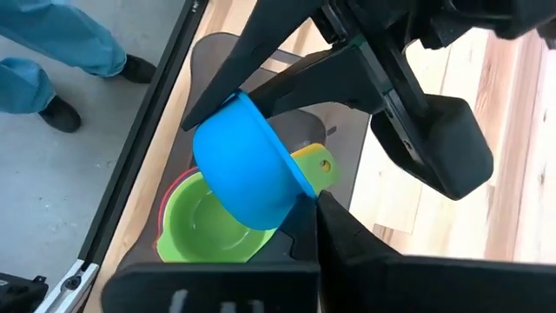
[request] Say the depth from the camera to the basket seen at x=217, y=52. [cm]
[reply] Roughly 28.8 cm.
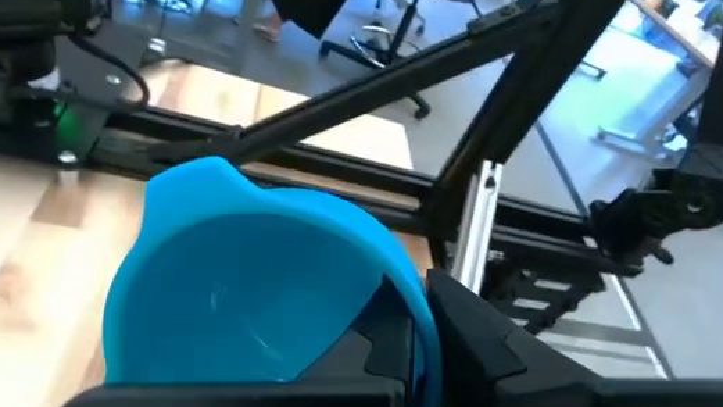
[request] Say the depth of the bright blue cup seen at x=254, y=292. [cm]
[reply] Roughly 11.6 cm.
